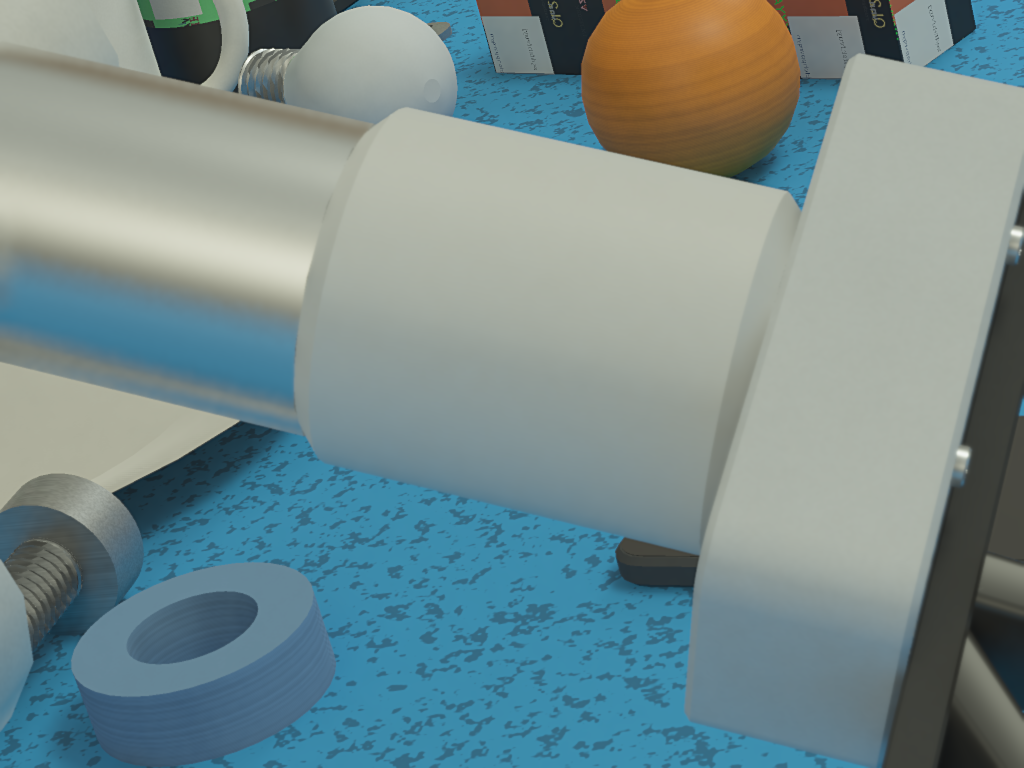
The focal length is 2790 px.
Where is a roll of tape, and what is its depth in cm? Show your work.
Location: (211, 687)
Edges: (84, 704), (323, 625)
Apparent span = √((323 - 84)² + (704 - 625)²) = 252 px
Actual span ≈ 5.7 cm
Distance from the camera = focal length · actual span / apparent span = 2790 · 5.7 / 252 = 63.1 cm
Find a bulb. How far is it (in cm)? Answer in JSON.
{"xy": [358, 68], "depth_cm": 94.0}
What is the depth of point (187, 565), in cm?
72.7
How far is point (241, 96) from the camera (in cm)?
36.2
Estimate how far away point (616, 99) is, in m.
0.854
